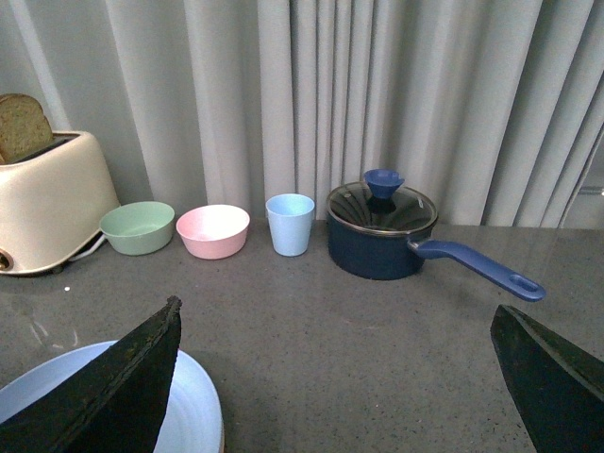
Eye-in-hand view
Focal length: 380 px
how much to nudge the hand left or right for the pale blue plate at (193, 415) Left by 106 mm
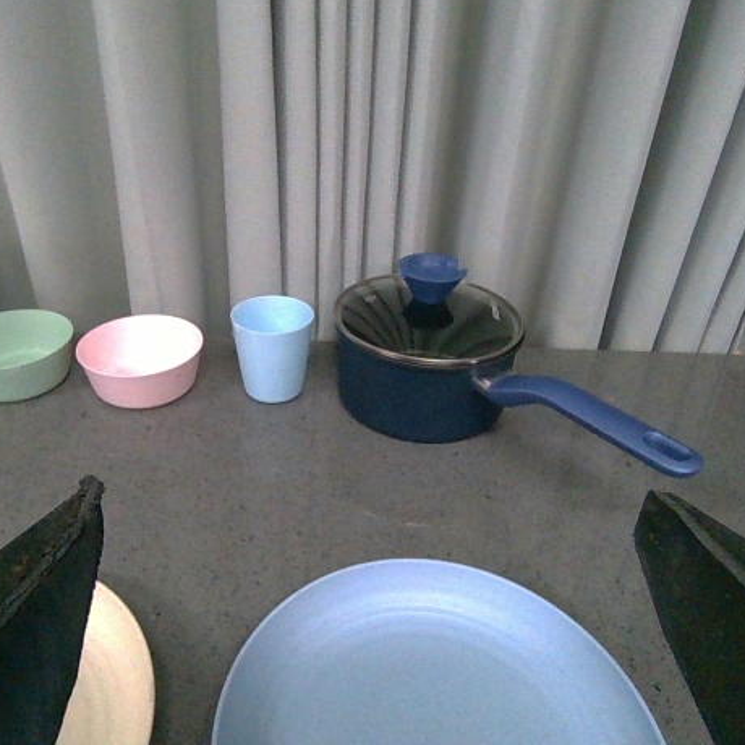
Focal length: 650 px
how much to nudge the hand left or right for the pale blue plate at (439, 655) Right by 66 mm
